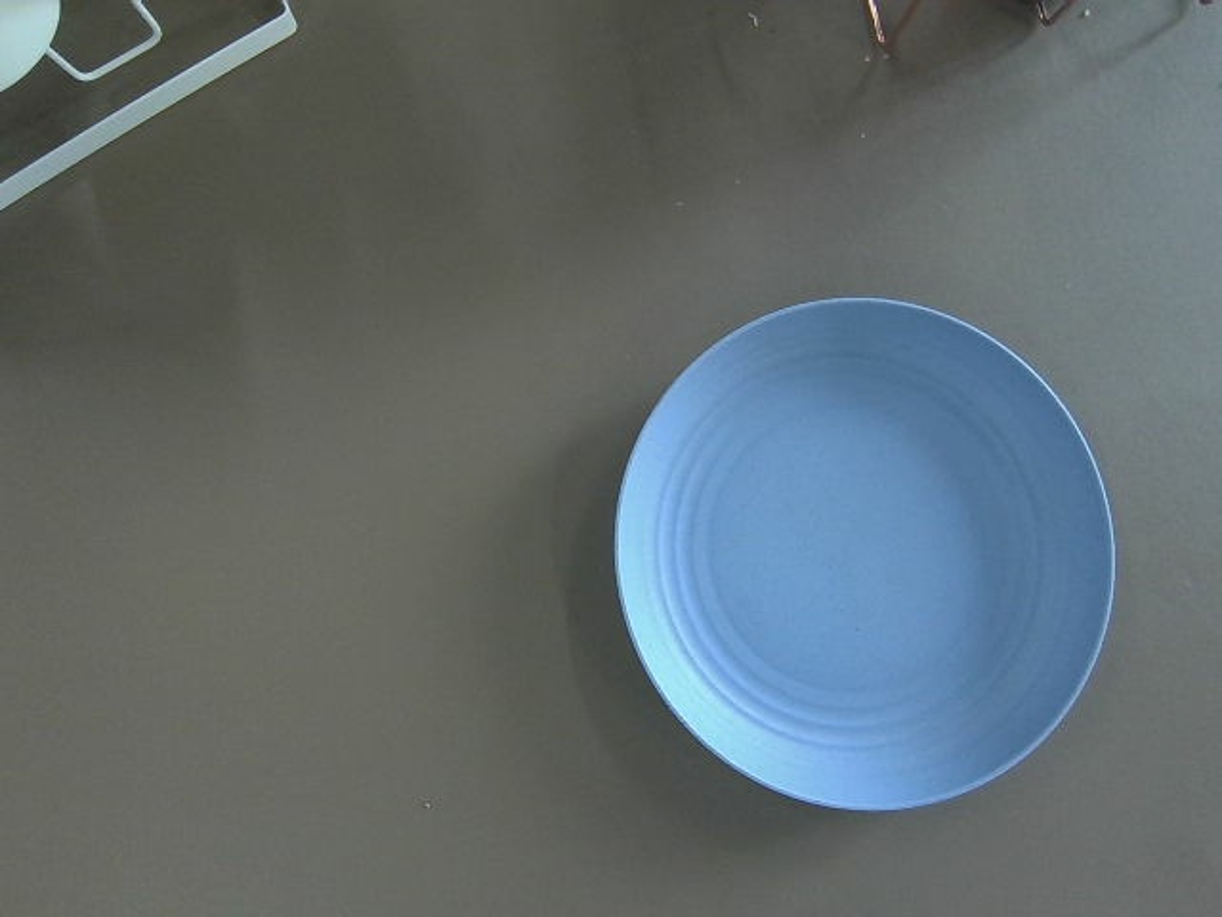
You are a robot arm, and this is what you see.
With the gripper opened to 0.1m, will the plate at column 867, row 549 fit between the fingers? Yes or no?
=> No
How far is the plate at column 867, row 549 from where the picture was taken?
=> 0.416m
